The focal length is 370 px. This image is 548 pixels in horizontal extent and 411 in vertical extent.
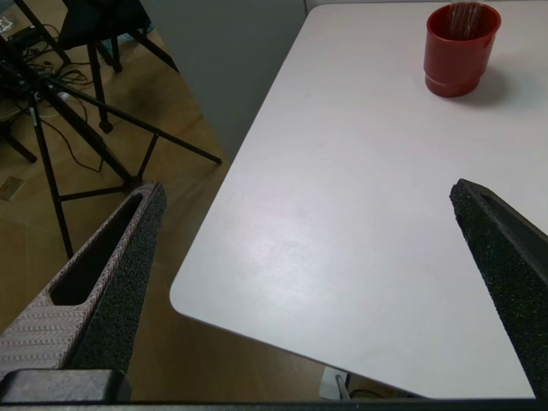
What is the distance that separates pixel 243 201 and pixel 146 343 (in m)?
1.000

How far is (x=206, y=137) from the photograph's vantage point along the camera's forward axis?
181.1 cm

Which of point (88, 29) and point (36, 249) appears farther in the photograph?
point (36, 249)

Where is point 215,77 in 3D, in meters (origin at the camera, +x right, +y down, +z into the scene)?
(-0.159, -0.349, 1.002)

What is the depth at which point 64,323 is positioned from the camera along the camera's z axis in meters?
0.073

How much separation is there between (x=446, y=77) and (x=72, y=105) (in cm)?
223.6

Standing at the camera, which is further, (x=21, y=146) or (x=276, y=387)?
(x=21, y=146)

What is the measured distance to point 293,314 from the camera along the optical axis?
1.281 ft

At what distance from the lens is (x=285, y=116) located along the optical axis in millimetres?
547

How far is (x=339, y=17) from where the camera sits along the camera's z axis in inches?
25.32

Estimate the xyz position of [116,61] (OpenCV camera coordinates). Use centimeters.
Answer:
(-96.8, -88.1, 226.1)

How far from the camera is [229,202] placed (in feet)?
1.607

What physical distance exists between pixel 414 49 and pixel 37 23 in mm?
2383

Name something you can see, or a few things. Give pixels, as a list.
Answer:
- tripod (92,131)

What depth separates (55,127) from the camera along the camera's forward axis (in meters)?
2.078

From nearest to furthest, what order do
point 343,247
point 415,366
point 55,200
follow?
point 415,366, point 343,247, point 55,200

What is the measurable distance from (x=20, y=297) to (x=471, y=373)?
173.6 cm

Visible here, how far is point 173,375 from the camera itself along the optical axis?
1.188 meters
